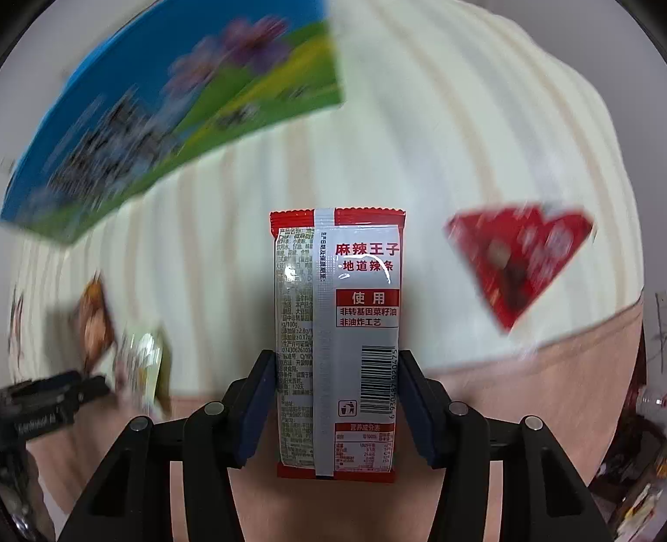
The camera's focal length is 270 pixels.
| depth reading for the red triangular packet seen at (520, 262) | 11.1 cm |
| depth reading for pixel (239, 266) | 13.5 cm |
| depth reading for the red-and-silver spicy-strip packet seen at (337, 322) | 9.8 cm |
